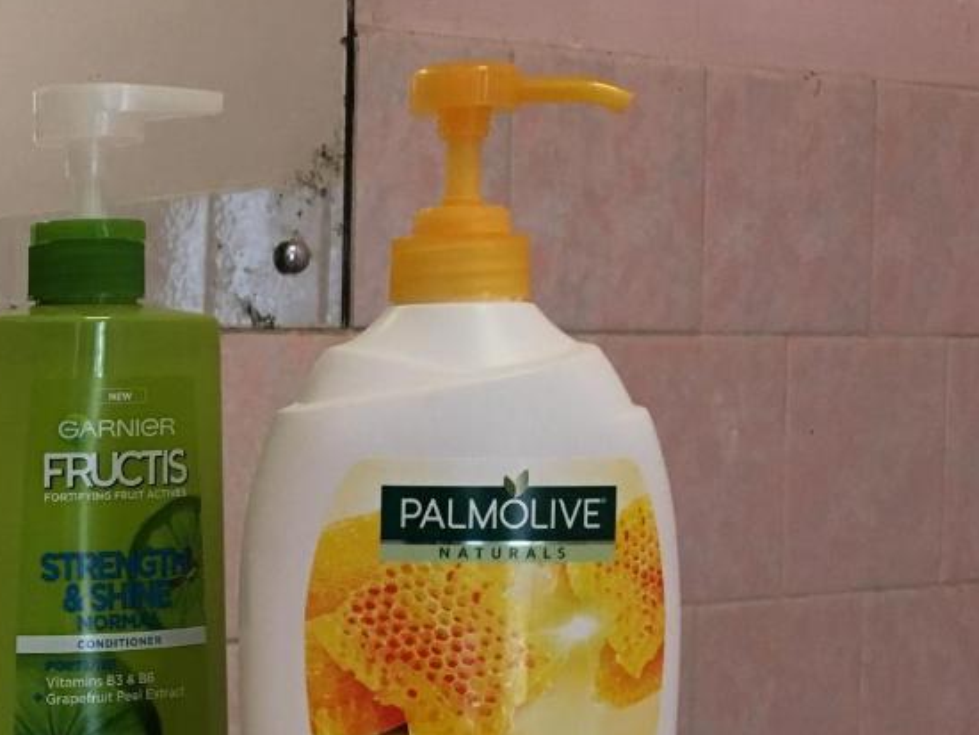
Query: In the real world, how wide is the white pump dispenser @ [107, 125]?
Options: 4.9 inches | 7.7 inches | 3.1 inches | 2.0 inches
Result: 2.0 inches
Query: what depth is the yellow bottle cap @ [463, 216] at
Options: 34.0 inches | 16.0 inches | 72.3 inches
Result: 34.0 inches
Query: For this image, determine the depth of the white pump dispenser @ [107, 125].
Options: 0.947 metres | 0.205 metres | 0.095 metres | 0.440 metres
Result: 0.947 metres
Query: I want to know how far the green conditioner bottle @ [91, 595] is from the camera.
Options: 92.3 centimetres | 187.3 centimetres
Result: 92.3 centimetres
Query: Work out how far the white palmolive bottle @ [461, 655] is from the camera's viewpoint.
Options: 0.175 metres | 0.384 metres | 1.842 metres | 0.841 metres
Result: 0.841 metres
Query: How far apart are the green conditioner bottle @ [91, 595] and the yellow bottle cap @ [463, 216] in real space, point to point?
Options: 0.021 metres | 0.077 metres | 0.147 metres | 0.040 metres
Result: 0.147 metres
